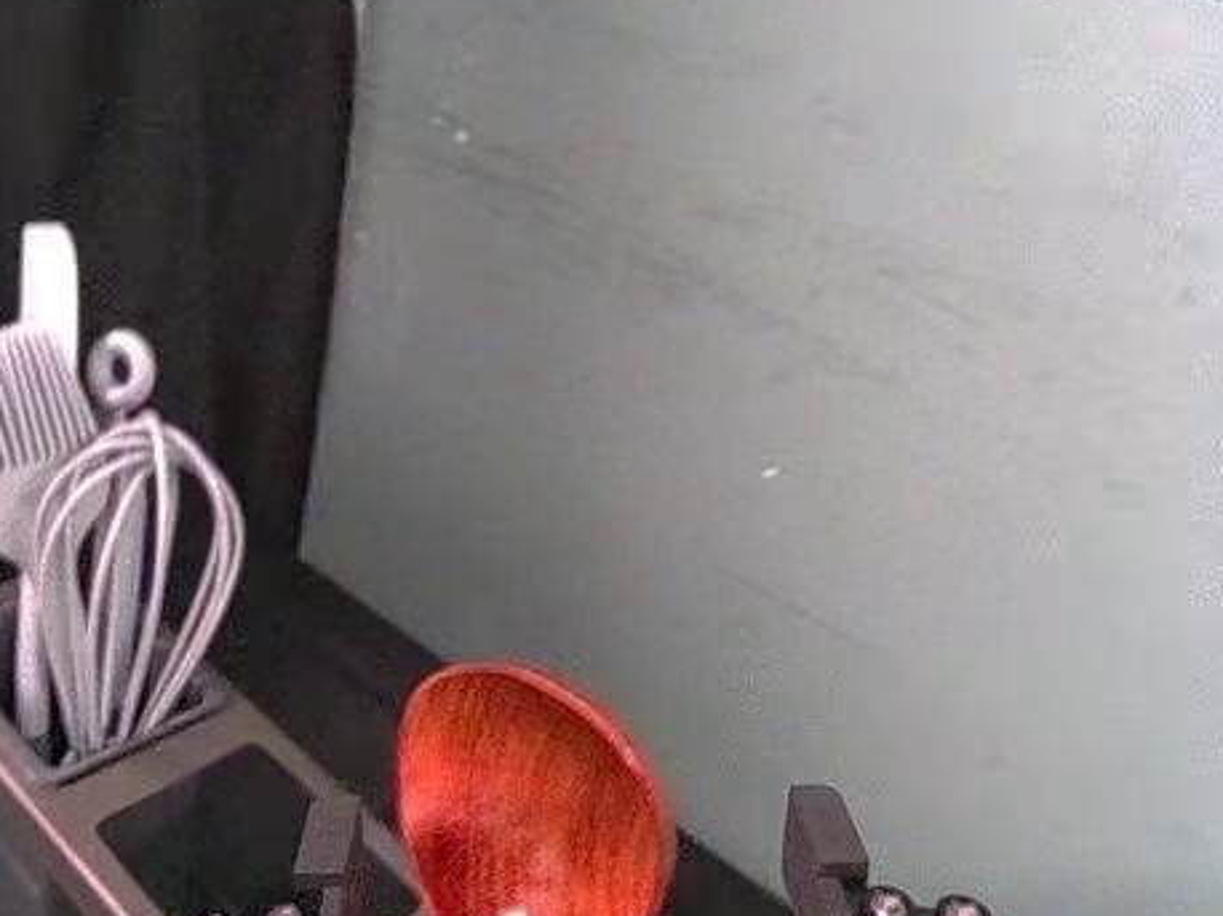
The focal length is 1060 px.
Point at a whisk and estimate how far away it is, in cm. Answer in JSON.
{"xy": [145, 449], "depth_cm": 23.4}
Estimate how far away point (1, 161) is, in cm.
78.2
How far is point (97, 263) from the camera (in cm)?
86.7
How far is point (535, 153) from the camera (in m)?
0.798
